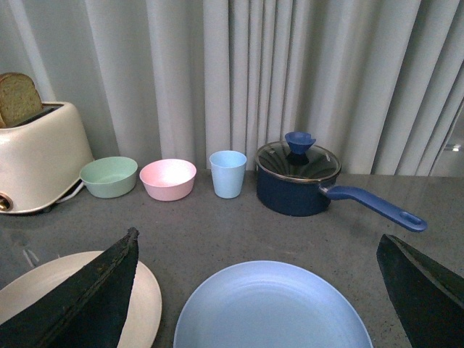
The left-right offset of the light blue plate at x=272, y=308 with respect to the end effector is 4 centimetres to the right.
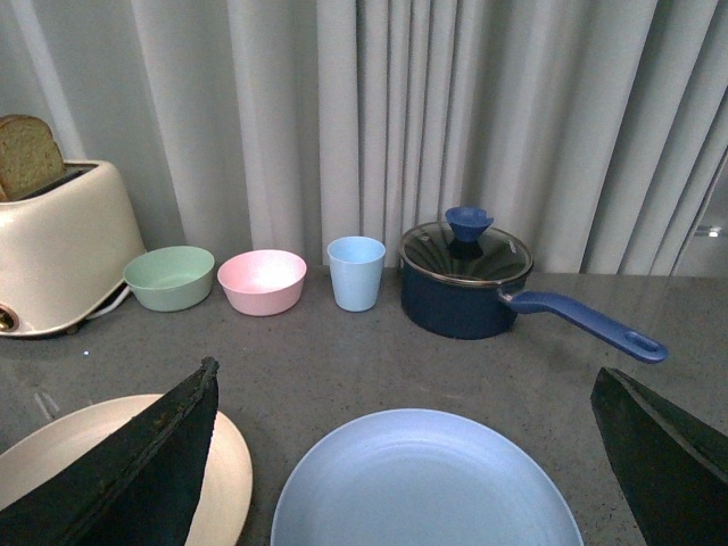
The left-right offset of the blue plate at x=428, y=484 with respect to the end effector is 5 centimetres to the right.
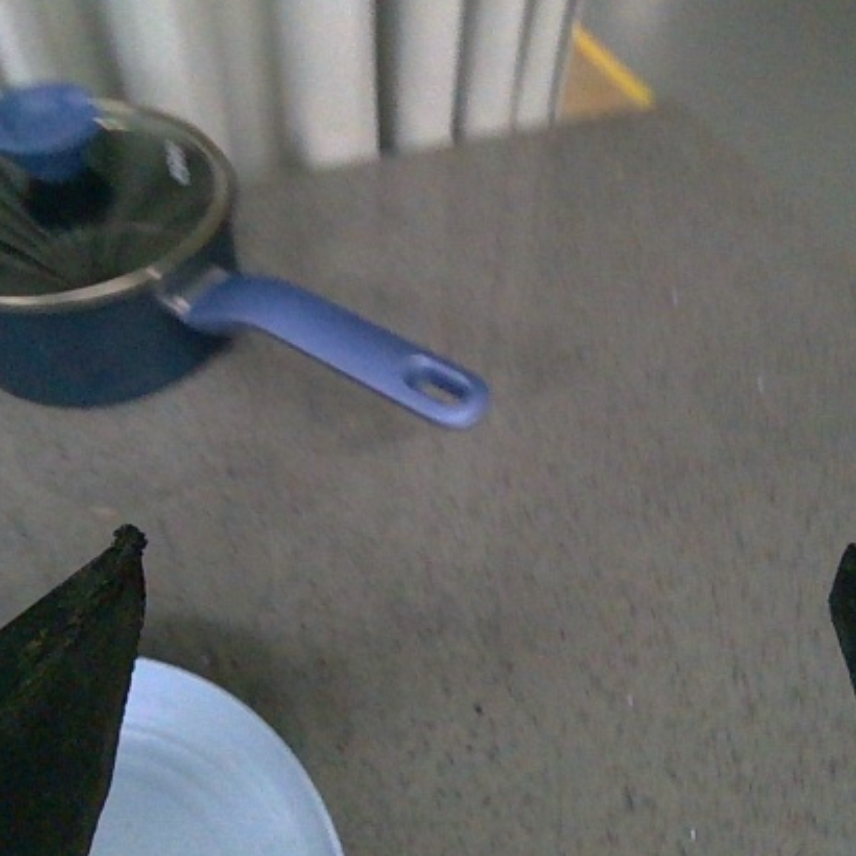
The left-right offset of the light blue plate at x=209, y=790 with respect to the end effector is 9 centimetres to the left.
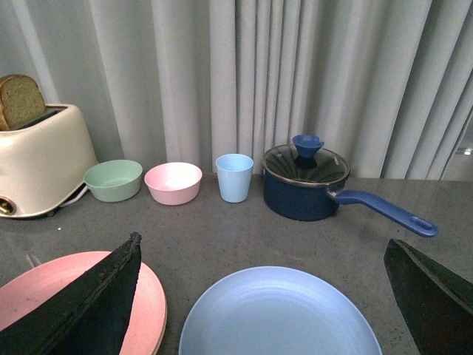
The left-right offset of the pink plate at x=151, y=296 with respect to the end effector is 12 centimetres to the left.
